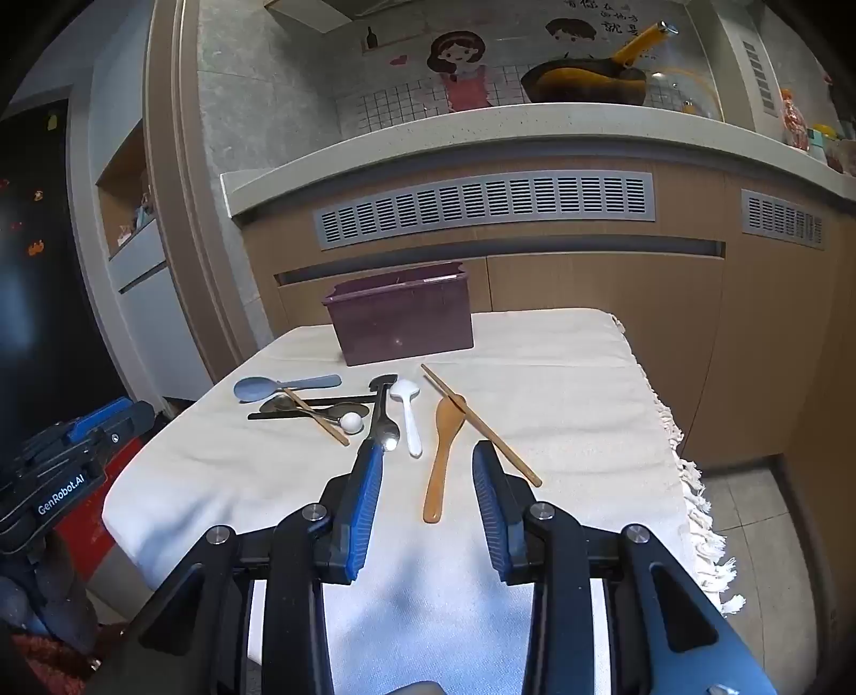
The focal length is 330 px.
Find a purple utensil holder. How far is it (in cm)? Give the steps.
Pixel: (402, 320)
Endpoints: (333, 324), (470, 303)
Size in the image = √((470 - 333)² + (324 - 303)²) = 139 px
Physical size ≈ 18.2 cm
Depth = focal length · physical size / size in the image = 330 · 18.2 / 139 = 43.2 cm
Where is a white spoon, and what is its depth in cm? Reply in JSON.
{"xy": [407, 414], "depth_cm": 32.9}
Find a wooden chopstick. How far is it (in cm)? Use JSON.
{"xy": [481, 424], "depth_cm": 29.0}
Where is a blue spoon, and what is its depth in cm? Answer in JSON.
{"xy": [267, 385], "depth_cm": 41.4}
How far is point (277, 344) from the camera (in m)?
0.57
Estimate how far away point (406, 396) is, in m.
0.35
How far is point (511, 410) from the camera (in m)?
0.31
